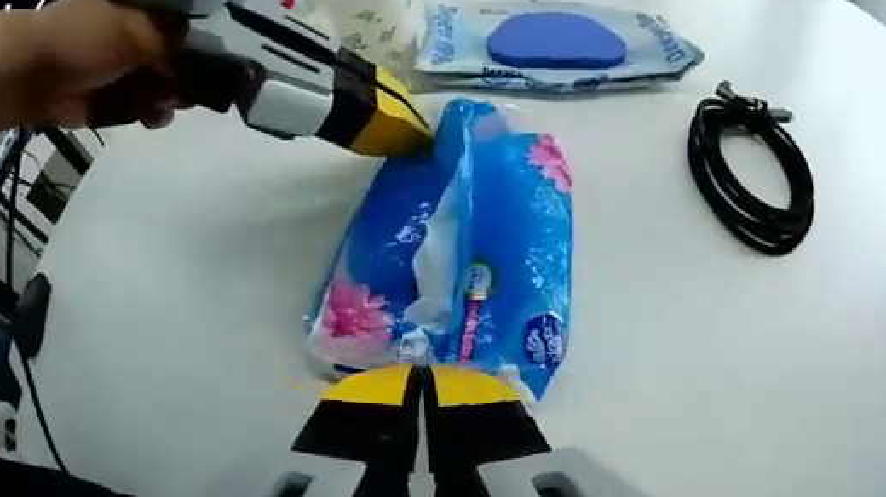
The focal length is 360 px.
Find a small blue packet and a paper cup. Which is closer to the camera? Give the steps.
Small blue packet: pixel (454, 262), depth ≈ 14.0 cm
Paper cup: pixel (367, 4), depth ≈ 22.6 cm
Comparison: 14.0 < 22.6
Answer: small blue packet
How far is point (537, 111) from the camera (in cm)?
22.1
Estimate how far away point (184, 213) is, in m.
0.242
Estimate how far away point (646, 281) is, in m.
0.140
